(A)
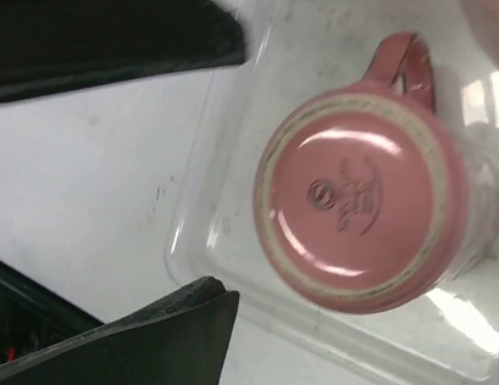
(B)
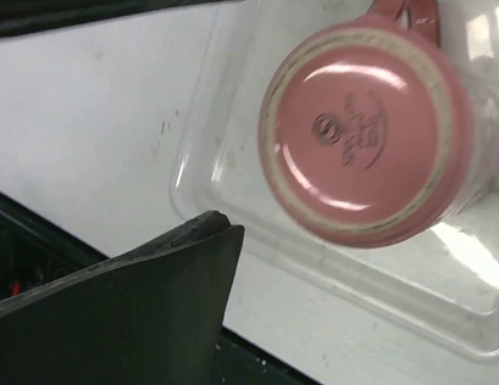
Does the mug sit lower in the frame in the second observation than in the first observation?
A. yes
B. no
B.
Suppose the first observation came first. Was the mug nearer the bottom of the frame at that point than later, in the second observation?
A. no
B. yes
B.
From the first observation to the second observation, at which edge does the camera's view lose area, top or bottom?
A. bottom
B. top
B.
